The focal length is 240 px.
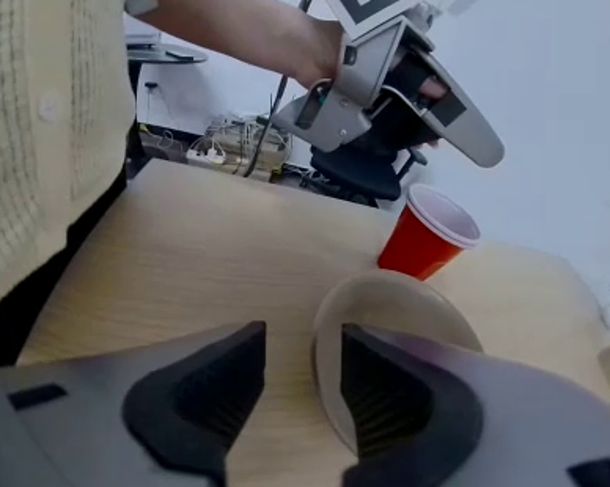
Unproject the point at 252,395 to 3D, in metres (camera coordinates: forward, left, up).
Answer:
(0.092, 0.022, -0.064)

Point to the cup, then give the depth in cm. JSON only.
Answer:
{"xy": [428, 234], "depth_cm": 16.7}

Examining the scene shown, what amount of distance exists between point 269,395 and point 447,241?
15.7cm

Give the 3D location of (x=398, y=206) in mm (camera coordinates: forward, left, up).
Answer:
(1470, -609, 232)

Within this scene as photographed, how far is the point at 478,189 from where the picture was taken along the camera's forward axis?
89.0 cm

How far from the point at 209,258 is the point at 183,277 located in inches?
1.03

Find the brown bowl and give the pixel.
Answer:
(409, 308)

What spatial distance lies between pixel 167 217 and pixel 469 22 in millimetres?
1767

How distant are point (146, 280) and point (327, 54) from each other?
0.665 feet

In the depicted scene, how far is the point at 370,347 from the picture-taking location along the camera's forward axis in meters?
0.080

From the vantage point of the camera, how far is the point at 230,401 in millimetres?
76

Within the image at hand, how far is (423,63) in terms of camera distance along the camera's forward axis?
0.109 m

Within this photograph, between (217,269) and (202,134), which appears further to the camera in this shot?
(202,134)

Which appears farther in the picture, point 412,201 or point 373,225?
point 373,225

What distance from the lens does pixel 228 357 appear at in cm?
7.5

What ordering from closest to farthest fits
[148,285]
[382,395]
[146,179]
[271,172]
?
[382,395], [148,285], [146,179], [271,172]

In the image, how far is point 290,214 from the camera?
9.72 inches

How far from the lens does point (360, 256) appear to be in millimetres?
236

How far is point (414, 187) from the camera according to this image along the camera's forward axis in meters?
0.191
